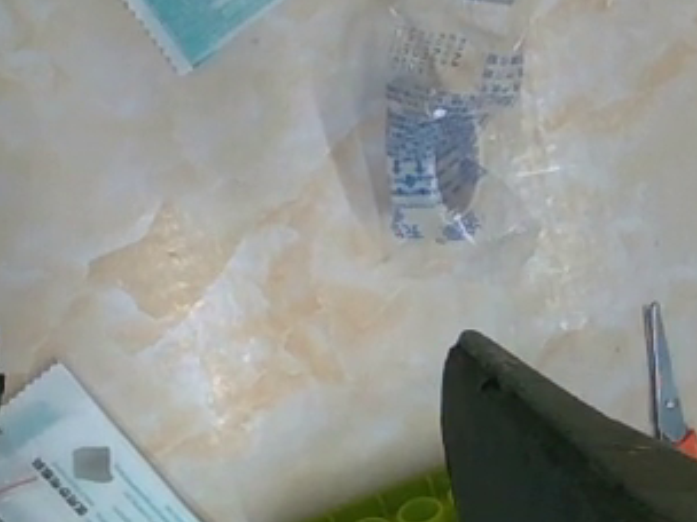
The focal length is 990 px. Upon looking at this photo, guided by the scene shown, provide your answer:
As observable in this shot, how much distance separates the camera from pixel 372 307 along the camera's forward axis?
29.2cm

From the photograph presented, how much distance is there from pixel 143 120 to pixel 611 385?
16.6cm

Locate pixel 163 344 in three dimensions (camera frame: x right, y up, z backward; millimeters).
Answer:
(-53, -24, -277)

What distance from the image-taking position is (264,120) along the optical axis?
10.54 inches

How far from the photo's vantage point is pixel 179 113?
261 mm

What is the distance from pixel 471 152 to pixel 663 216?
7.5 cm

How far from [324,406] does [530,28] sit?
123mm

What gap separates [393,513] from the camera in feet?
1.014

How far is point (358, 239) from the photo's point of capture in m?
0.285

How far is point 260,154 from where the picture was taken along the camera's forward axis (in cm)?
27.0

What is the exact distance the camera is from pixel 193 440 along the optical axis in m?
0.288

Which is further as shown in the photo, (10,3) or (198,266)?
(198,266)

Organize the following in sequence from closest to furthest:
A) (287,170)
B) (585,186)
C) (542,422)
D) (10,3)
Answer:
(542,422)
(10,3)
(287,170)
(585,186)

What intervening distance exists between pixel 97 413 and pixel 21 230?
5.7cm

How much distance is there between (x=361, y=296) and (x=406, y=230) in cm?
3.0

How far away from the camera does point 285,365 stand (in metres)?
0.289

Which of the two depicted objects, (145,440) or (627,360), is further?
(627,360)

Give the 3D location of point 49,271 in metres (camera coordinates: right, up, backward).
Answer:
(-0.082, -0.003, -0.263)

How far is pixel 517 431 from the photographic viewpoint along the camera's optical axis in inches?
4.61

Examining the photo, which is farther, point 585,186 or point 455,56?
point 585,186

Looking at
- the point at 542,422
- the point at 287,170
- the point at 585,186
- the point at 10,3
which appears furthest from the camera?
the point at 585,186

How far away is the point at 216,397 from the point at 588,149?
0.422ft

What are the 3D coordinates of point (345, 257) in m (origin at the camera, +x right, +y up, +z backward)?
(-0.002, 0.001, -0.285)
